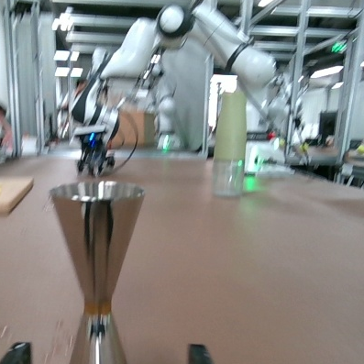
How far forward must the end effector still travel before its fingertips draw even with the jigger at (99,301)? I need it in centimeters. 3.1 centimeters forward.
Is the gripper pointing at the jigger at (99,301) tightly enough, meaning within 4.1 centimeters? Yes.
